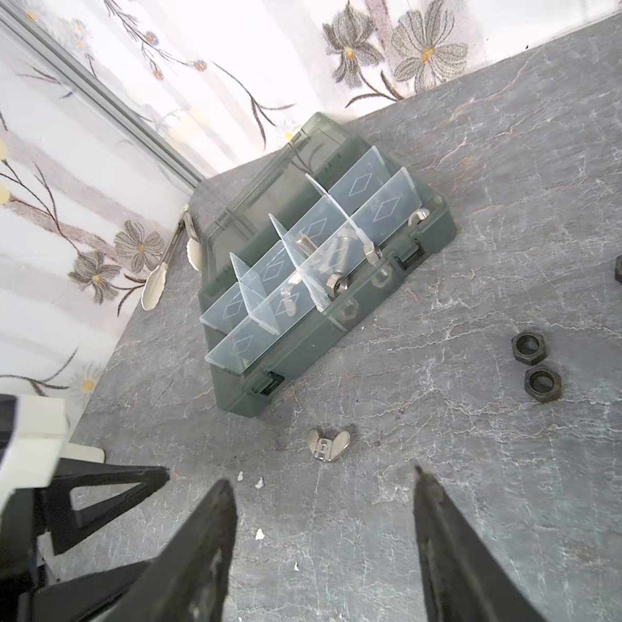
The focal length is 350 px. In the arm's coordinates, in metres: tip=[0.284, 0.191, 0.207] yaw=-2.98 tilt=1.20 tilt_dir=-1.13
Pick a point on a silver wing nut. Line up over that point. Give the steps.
Silver wing nut: at (327, 443)
Where the gripper would land: (502, 542)
Offset right in the image ≈ -0.122 m
Offset up in the image ≈ 0.075 m
Image right, in the arm's axes = (cos(yaw), sin(yaw)) = (cos(-2.98), sin(-2.98)) = (-0.987, -0.161)
Image up, in the arm's axes = (-sin(yaw), cos(yaw)) = (0.161, -0.987)
Move = offset right × image right + offset up × image up = -0.122 × (-0.987, -0.161) + 0.075 × (0.161, -0.987) = (0.132, -0.054) m
New position = tip + move = (0.284, 0.191) + (0.132, -0.054) = (0.416, 0.137) m
Length of the move = √(0.132² + (-0.054)²) = 0.143 m
Lined up to begin with (within 0.02 m)? 0.143 ≥ 0.02, so no
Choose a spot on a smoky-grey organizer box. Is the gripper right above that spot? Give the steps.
Smoky-grey organizer box: at (329, 327)
Where the gripper would land: (502, 542)
Offset right in the image ≈ -0.103 m
Offset up in the image ≈ 0.172 m
Image right, in the arm's axes = (cos(yaw), sin(yaw)) = (cos(-2.98), sin(-2.98)) = (-0.987, -0.161)
Image up, in the arm's axes = (-sin(yaw), cos(yaw)) = (0.161, -0.987)
Move = offset right × image right + offset up × image up = -0.103 × (-0.987, -0.161) + 0.172 × (0.161, -0.987) = (0.129, -0.153) m
New position = tip + move = (0.284, 0.191) + (0.129, -0.153) = (0.413, 0.038) m
Length of the move = √(0.129² + (-0.153)²) = 0.200 m
Lined up (within 0.02 m)? 0.200 ≥ 0.02, so no
